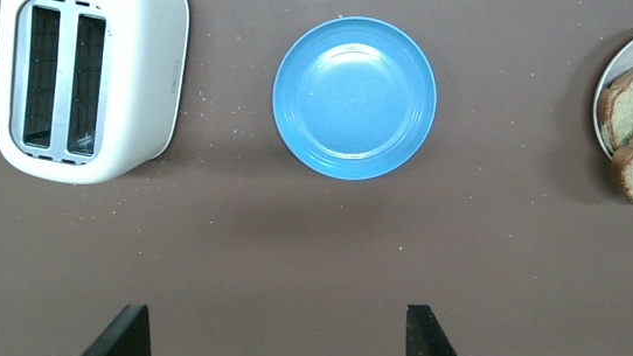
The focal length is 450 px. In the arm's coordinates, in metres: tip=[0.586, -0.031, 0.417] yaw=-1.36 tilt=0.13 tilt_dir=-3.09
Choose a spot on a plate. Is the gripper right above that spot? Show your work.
Plate: at (354, 90)
Spot straight below the gripper: (305, 124)
Gap right in the picture ≈ 0.061 m
Gap up in the picture ≈ 0.042 m
Picture right, in the arm's axes = (cos(yaw), sin(yaw)) = (cos(-1.36), sin(-1.36)) = (0.209, -0.978)
Picture up, in the arm's axes = (-sin(yaw), cos(yaw)) = (0.978, 0.209)
Move = gap right · picture right + gap up · picture up = 0.061 · (0.209, -0.978) + 0.042 · (0.978, 0.209) = (0.054, -0.051) m
New position = tip + move = (0.586, -0.031) + (0.054, -0.051) = (0.640, -0.082) m
Length of the move = √(0.054² + (-0.051)²) = 0.074 m
Lined up (within 0.02 m)? 0.074 ≥ 0.02, so no
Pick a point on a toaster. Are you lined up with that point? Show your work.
Toaster: at (87, 69)
Spot straight below the gripper: (305, 124)
Gap right in the picture ≈ -0.202 m
Gap up in the picture ≈ 0.081 m
Picture right, in the arm's axes = (cos(yaw), sin(yaw)) = (cos(-1.36), sin(-1.36)) = (0.209, -0.978)
Picture up, in the arm's axes = (-sin(yaw), cos(yaw)) = (0.978, 0.209)
Move = gap right · picture right + gap up · picture up = -0.202 · (0.209, -0.978) + 0.081 · (0.978, 0.209) = (0.037, 0.214) m
New position = tip + move = (0.586, -0.031) + (0.037, 0.214) = (0.623, 0.183) m
Length of the move = √(0.037² + 0.214²) = 0.217 m
Lined up (within 0.02 m)? 0.217 ≥ 0.02, so no
